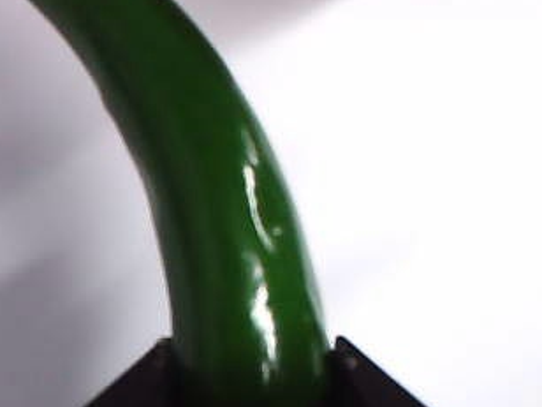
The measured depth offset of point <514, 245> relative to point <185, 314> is 16.2cm.
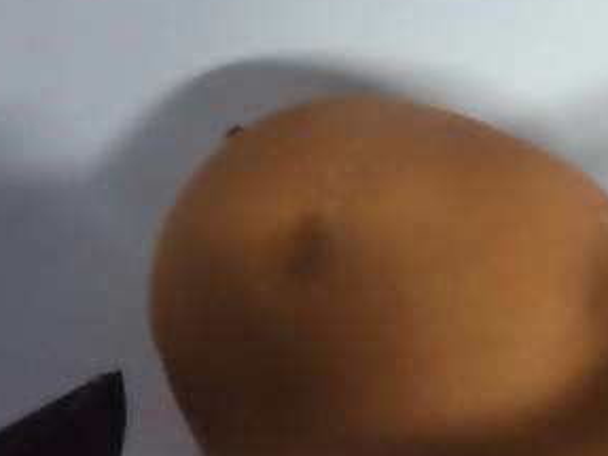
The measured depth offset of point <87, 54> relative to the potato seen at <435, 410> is 5.6cm.
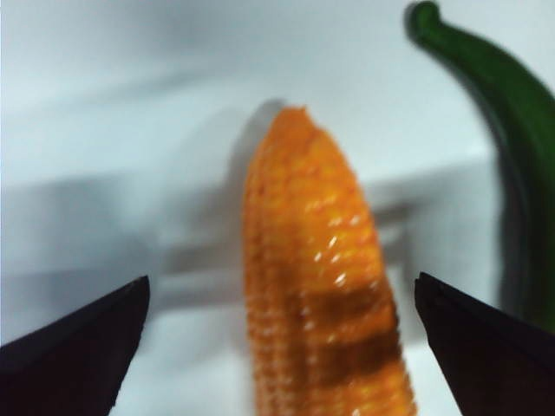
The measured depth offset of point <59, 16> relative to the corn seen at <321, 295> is 3.0cm.
